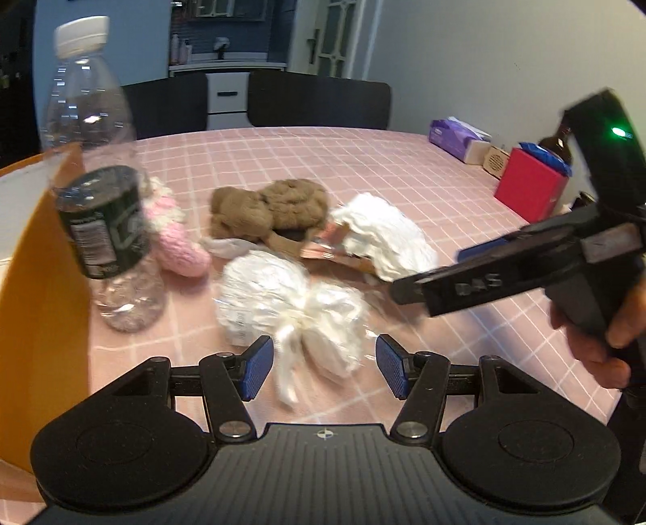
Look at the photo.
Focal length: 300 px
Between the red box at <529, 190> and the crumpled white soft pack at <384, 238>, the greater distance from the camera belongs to the red box.
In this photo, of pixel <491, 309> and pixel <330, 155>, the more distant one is pixel <330, 155>.
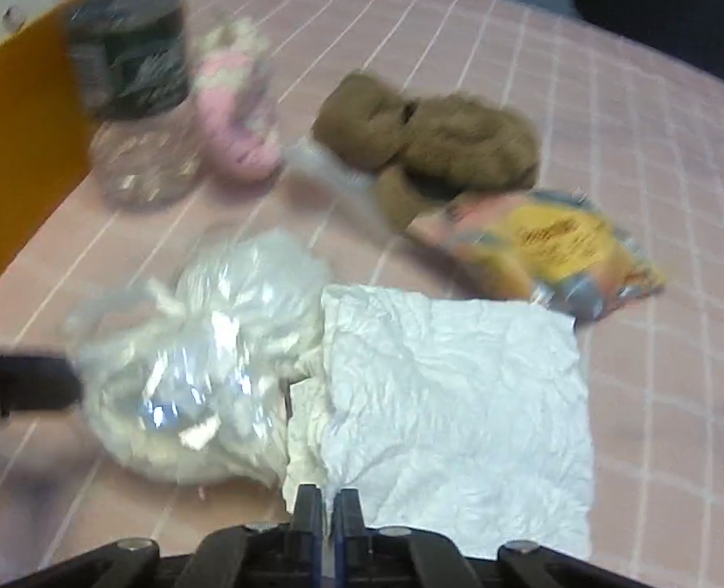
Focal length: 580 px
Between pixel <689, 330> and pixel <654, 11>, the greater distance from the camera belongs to pixel <654, 11>.
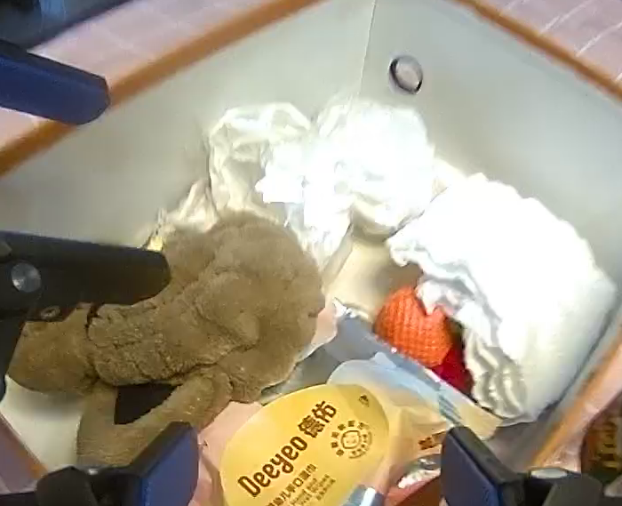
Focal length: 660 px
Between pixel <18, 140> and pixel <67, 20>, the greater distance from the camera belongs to pixel <67, 20>.
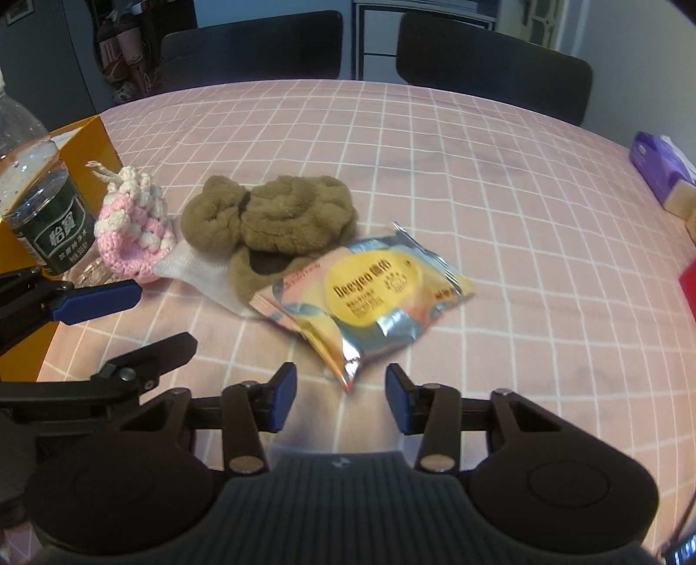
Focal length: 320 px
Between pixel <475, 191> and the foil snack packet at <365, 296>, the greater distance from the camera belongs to pixel <475, 191>.
